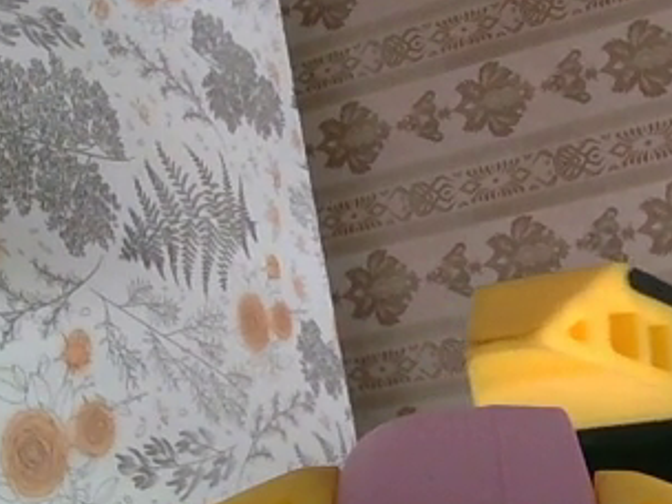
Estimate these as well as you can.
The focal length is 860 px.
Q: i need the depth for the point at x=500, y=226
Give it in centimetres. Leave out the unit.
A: 73.9
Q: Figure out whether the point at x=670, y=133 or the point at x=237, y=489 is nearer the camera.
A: point at x=237, y=489
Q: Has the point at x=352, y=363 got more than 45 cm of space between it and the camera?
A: yes
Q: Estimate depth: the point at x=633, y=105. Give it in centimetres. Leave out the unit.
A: 69.8
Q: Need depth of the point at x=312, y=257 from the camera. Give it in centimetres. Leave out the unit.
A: 71.5
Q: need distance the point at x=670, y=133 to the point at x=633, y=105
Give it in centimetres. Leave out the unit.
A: 4.0
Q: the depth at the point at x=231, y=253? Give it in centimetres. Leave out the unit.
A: 59.7
